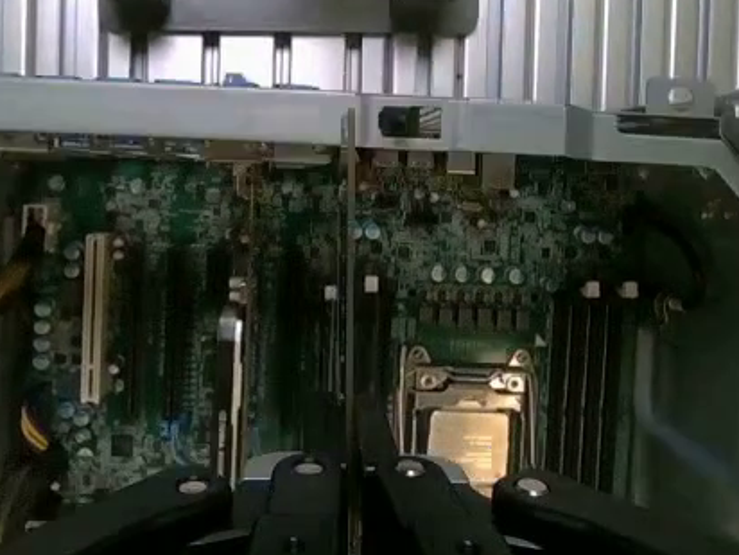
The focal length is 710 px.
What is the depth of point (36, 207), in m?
0.345
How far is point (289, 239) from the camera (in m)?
0.373
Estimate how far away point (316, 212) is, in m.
0.373
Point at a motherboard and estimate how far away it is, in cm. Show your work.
Position in the image: (192, 290)
Edge pixels: (29, 331), (553, 319)
Size in pixels = √((553 − 29)² + (331 − 319)²) = 524 px
Actual size ≈ 27.5 cm
Depth = focal length × actual size ÷ size in pixels = 710 × 27.5 ÷ 524 = 37.3 cm
